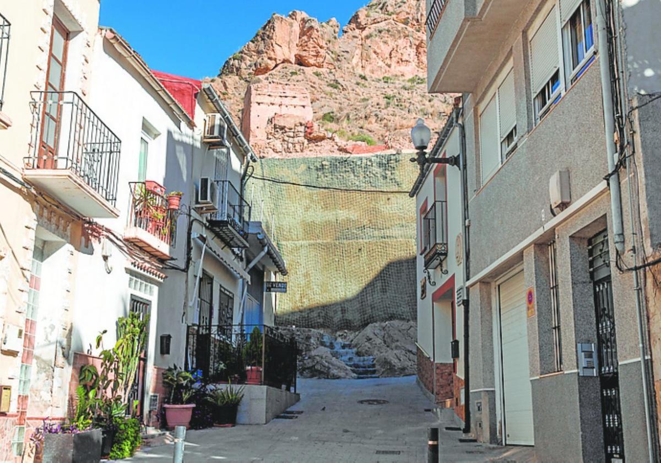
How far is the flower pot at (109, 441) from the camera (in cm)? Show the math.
Opposite edges: (108, 428), (107, 457)
Physical size ≈ 39.8 cm
Apparent size = √((108 − 107)² + (457 − 428)²) = 29 px
Focal length ≈ 740 px
Depth = focal length × physical size / apparent size = 740 × 39.8 / 29 = 1015.6 cm
